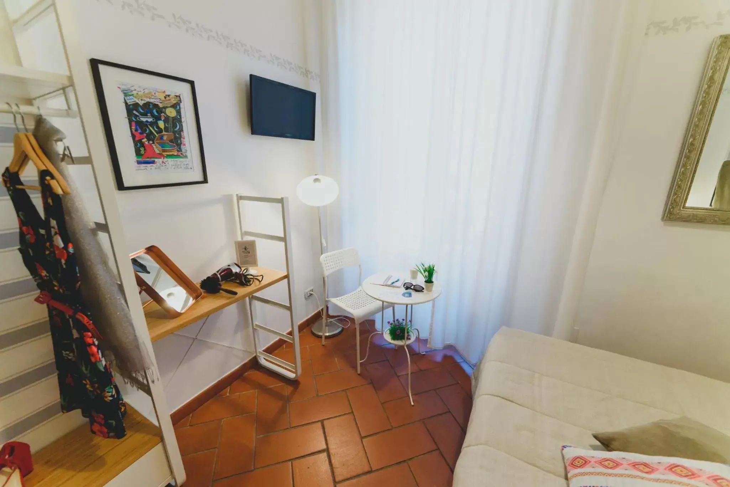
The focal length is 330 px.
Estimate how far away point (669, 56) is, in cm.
176.8
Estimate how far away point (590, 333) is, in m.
2.229
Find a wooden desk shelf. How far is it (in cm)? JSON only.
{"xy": [206, 305], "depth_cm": 167.5}
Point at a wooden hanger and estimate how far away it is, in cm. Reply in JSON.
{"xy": [38, 159], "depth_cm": 109.6}
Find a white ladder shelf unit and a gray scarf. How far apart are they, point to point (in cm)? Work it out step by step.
White ladder shelf unit: at (255, 325), depth: about 236.7 cm
Gray scarf: at (98, 276), depth: about 123.4 cm
Difference across the image: about 51.2 cm
Depth difference = 236.7 - 123.4 = 113.3 cm
Distance = sqrt(difference across the image^2 + depth difference^2) = sqrt(51.2^2 + 113.3^2) = 124.3 cm
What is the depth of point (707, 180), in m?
1.783
